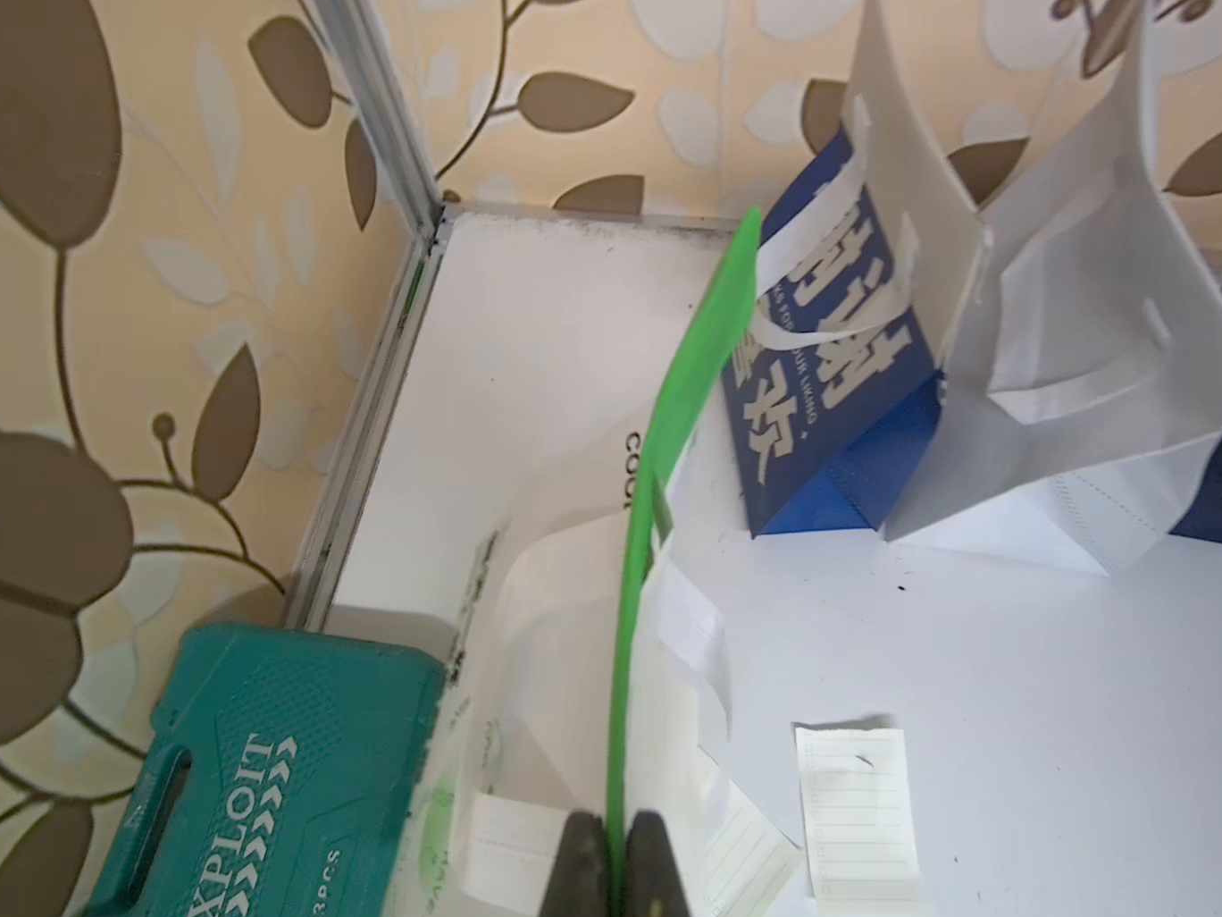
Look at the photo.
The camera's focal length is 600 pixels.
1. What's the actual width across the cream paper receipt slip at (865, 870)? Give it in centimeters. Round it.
around 7cm
